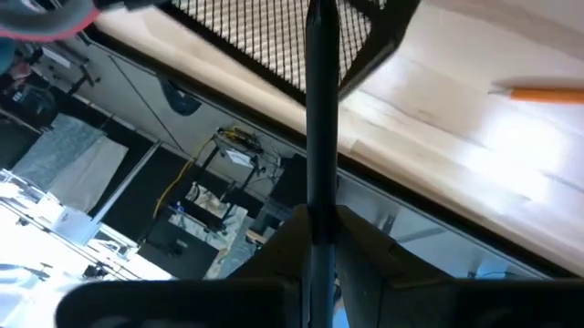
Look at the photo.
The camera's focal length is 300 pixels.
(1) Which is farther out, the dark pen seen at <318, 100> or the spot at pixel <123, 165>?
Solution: That would be the spot at pixel <123, 165>.
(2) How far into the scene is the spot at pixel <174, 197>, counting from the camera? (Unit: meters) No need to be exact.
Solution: Maybe 3.06 meters.
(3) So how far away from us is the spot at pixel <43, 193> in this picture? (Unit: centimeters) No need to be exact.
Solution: Approximately 393 centimeters.
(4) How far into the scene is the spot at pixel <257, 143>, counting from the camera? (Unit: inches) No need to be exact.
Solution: I'd estimate 123 inches.
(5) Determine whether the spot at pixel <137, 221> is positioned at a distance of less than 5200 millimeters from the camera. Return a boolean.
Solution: True
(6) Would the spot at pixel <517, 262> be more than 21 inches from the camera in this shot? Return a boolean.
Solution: False
